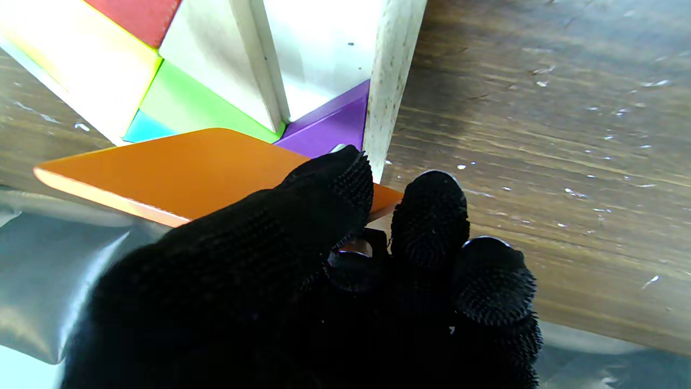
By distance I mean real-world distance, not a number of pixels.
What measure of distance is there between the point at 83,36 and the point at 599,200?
20.5cm

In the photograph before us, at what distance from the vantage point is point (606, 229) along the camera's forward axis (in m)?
0.145

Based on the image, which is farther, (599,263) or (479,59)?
(599,263)

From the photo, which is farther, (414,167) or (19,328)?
(19,328)

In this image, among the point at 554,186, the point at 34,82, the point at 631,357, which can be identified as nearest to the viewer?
the point at 554,186

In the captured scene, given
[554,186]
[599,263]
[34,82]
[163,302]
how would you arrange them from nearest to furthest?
[163,302] < [554,186] < [34,82] < [599,263]

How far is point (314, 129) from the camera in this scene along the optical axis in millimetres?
113

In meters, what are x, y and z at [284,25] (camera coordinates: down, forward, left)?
(-0.050, 0.081, 0.015)

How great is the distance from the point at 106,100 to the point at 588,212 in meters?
0.224

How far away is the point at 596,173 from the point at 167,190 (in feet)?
0.517

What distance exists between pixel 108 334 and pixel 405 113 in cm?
10.2

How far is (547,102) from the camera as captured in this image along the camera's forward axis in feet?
0.291

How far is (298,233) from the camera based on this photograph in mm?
68

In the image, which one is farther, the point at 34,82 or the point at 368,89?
the point at 34,82

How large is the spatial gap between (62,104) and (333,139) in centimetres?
16.8

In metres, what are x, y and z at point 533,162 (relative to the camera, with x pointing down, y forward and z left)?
(-0.017, 0.115, -0.076)

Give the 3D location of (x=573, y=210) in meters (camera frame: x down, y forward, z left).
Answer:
(0.002, 0.138, -0.110)

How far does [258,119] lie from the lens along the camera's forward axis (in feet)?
0.379

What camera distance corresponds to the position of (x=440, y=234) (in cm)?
9.5

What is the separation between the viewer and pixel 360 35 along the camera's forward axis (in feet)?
0.252

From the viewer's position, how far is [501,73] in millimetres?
84

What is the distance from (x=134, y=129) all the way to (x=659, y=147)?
0.705 ft

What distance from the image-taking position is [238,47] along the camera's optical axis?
0.278 feet
